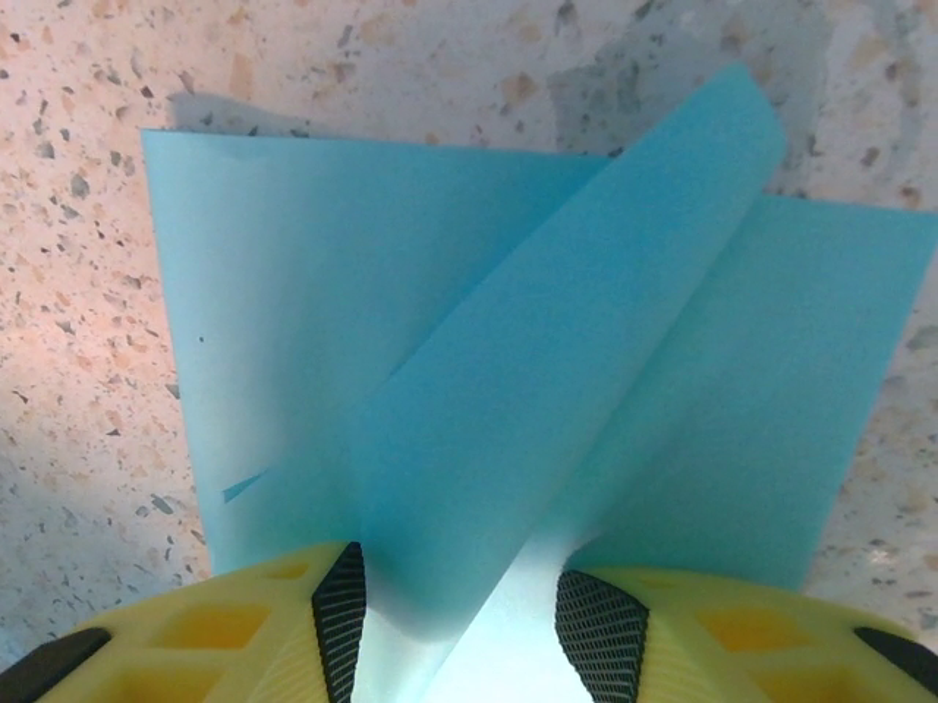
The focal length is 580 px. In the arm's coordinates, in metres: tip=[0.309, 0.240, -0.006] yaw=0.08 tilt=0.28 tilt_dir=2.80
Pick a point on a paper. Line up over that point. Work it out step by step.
Paper: at (455, 358)
Going straight down, the gripper lands at: (479, 570)
Gap right in the picture ~ -0.002 m
Gap up in the picture ~ 0.038 m
Picture right, in the arm's axes = (cos(yaw), sin(yaw)) = (cos(0.08), sin(0.08)) = (0.997, 0.080)
Picture up, in the arm's axes = (-sin(yaw), cos(yaw)) = (-0.080, 0.997)
Move = gap right * picture right + gap up * picture up = -0.002 * (0.997, 0.080) + 0.038 * (-0.080, 0.997) = (-0.005, 0.038) m
Goal = tip + move = (0.309, 0.240) + (-0.005, 0.038) = (0.304, 0.278) m
Distance to move = sqrt((-0.005)**2 + 0.038**2) = 0.038 m
Lined up already (within 0.02 m)? 0.038 >= 0.02, so no
